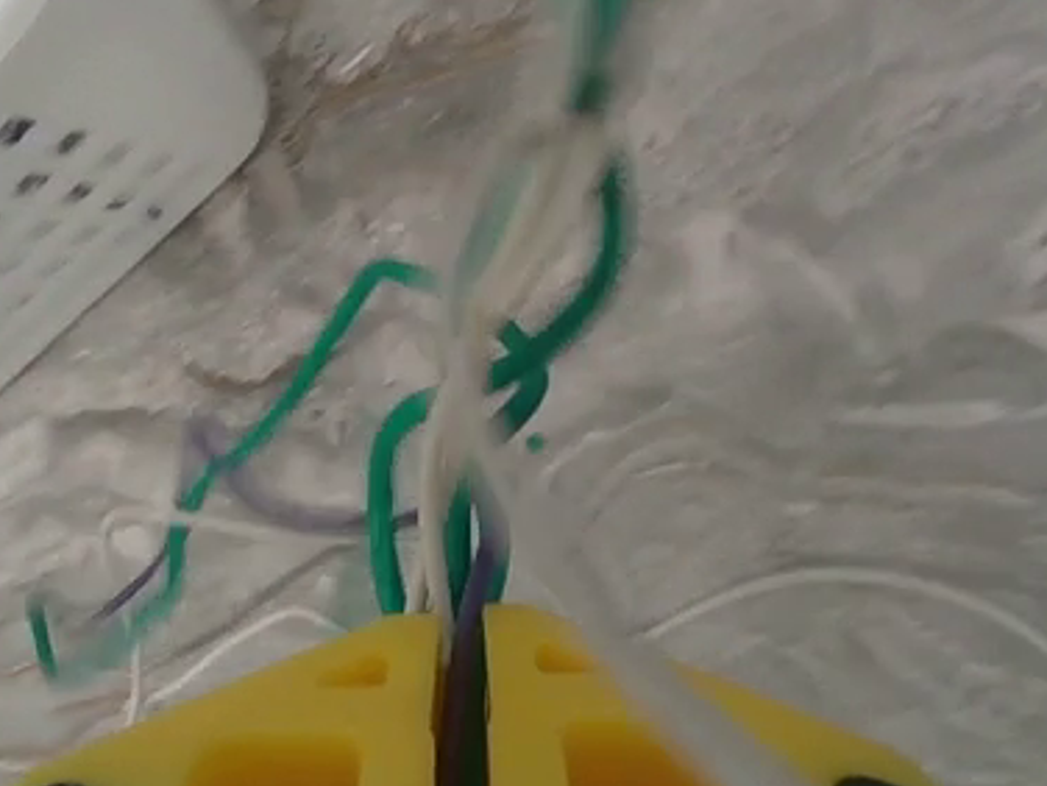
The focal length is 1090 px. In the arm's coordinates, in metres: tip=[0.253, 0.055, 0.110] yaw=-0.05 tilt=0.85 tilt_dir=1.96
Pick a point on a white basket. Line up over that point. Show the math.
White basket: pixel (62, 101)
Where the gripper would land: (726, 631)
Offset right in the picture ≈ -0.081 m
Offset up in the picture ≈ 0.081 m
Picture right, in the arm's axes = (cos(yaw), sin(yaw)) = (cos(-0.05), sin(-0.05)) = (0.999, -0.050)
Picture up, in the arm's axes = (-sin(yaw), cos(yaw)) = (0.050, 0.999)
Move = offset right × picture right + offset up × picture up = -0.081 × (0.999, -0.050) + 0.081 × (0.050, 0.999) = (-0.077, 0.085) m
Goal = tip + move = (0.253, 0.055) + (-0.077, 0.085) = (0.176, 0.140) m
Distance to move = √((-0.077)² + 0.085²) = 0.115 m
Already lined up (within 0.02 m)? 0.115 ≥ 0.02, so no
